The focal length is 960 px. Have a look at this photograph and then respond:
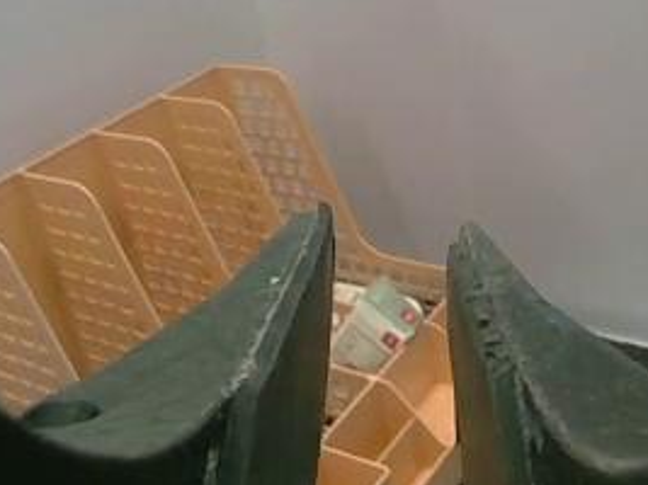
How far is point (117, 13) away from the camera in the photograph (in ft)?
2.88

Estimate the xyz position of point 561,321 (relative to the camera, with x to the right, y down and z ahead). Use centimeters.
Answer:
(2.4, 0.8, 9.8)

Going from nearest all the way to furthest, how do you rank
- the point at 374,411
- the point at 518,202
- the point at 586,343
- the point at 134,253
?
the point at 586,343 → the point at 374,411 → the point at 134,253 → the point at 518,202

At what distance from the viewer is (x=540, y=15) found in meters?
0.82

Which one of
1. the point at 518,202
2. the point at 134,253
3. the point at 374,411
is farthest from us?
the point at 518,202

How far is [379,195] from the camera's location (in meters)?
1.05

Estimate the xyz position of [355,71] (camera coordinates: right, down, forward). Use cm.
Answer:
(3.3, -17.9, 98.1)

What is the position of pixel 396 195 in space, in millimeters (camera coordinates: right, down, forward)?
(80, -52, 1033)

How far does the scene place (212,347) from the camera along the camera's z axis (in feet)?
0.30

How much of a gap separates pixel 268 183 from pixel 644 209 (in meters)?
0.36

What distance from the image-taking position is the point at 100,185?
83.1cm

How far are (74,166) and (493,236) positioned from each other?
1.388 ft

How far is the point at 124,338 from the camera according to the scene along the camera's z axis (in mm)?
803

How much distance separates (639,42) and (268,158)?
0.37 m

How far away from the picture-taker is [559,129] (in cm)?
87.0

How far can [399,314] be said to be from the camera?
0.80 m

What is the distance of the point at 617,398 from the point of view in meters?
0.08

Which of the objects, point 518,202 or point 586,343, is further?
point 518,202

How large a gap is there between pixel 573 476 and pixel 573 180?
876 mm

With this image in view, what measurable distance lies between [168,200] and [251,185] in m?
0.09

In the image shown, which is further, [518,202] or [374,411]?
[518,202]

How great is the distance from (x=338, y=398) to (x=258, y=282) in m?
0.70
